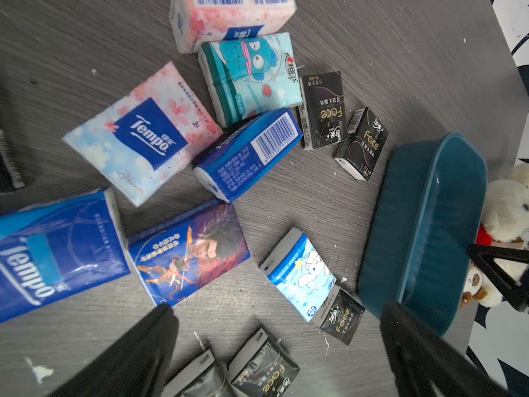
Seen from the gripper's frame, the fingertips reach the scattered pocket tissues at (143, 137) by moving 3 in left, 2 in up and 3 in forward.
